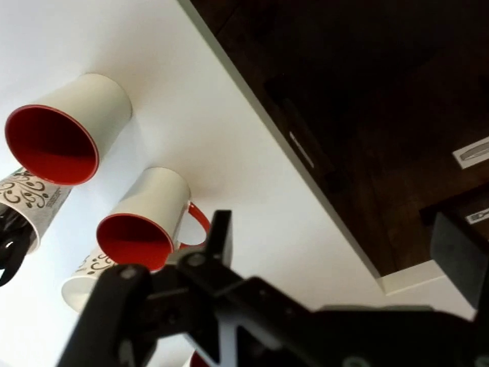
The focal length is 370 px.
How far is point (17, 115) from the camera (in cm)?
34.9
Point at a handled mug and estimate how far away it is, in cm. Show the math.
Position in the image: (166, 196)
Edges: (107, 255), (189, 190)
Apparent size = √((189 − 107)² + (255 − 190)²) = 105 px
True size ≈ 13.0 cm
Distance = focal length × true size ÷ apparent size = 370 × 13.0 ÷ 105 = 45.8 cm
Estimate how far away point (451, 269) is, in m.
0.145
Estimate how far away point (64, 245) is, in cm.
61.2
